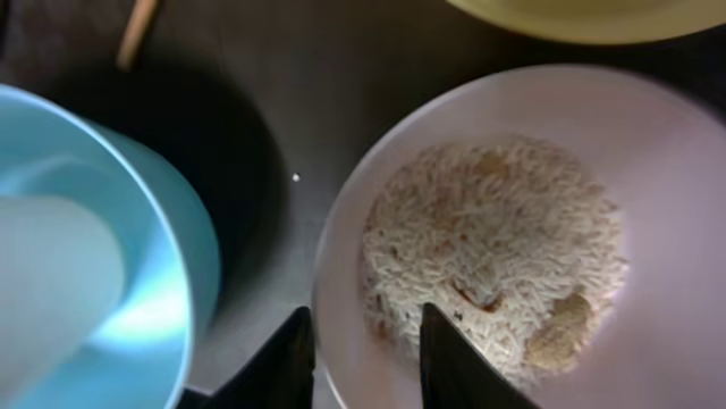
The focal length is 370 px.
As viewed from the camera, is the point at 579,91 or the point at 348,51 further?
the point at 348,51

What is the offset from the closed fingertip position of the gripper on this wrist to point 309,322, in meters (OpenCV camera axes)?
(-0.013, -0.003, 0.002)

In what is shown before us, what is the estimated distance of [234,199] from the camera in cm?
14.2

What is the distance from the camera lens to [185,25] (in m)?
0.13

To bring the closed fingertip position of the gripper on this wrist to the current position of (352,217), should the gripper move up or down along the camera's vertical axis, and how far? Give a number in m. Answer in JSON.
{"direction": "up", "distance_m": 0.030}

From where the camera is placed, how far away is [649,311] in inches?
4.73

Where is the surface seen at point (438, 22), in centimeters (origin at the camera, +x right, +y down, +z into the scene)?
(2.8, -6.4, 13.0)

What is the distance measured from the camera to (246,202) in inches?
5.58

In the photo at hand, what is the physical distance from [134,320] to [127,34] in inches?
4.34

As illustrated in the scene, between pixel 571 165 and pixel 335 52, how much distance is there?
0.294ft

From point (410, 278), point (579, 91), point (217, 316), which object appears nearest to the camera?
point (579, 91)

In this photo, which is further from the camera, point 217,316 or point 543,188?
point 217,316

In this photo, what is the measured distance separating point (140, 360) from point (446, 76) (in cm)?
15.9

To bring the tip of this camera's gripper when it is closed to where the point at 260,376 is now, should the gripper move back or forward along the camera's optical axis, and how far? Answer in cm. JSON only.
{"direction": "back", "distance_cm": 3.3}

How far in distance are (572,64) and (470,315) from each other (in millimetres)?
96

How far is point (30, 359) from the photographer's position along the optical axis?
9.9 cm

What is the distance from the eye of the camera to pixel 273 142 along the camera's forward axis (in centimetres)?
13.8

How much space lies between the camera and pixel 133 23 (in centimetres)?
13.4

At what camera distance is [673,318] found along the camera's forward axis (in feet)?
0.38

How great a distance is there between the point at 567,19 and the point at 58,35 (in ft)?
0.60

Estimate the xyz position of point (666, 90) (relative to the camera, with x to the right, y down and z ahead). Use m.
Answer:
(0.108, -0.039, 0.128)

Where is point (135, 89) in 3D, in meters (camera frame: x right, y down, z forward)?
(-0.085, -0.043, 0.138)

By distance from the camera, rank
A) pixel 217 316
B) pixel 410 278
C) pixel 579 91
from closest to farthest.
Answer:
pixel 579 91 → pixel 410 278 → pixel 217 316

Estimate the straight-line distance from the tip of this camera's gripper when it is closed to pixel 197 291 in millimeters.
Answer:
49

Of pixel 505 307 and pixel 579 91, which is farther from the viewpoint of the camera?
pixel 505 307

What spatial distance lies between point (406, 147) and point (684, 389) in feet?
0.37

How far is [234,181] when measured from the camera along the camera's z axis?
14.1cm
